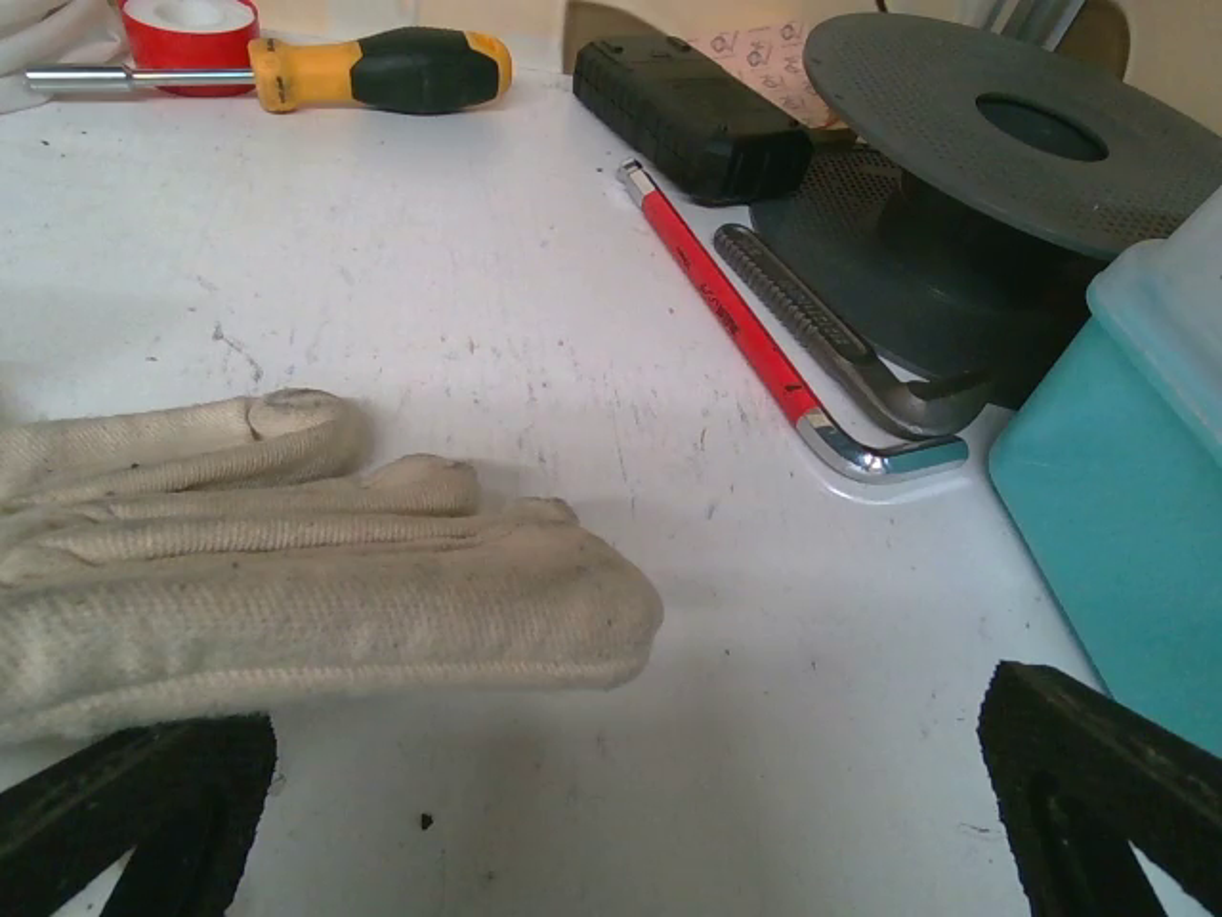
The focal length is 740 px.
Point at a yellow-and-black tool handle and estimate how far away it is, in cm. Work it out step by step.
Position in the image: (413, 71)
Edges: (252, 70), (510, 70)
Size in the image = 510 − 252 = 258 px
Physical size ≈ 10.7 cm
Depth = focal length × physical size / size in the image = 740 × 10.7 / 258 = 30.7 cm
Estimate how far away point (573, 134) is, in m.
0.349
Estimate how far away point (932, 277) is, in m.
0.304
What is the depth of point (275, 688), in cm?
9.4
